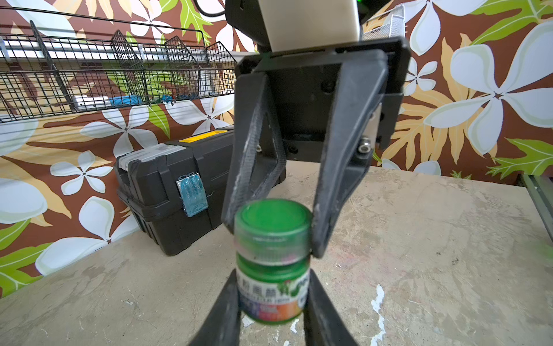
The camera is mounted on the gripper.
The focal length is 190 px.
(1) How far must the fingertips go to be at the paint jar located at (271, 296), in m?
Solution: 0.028
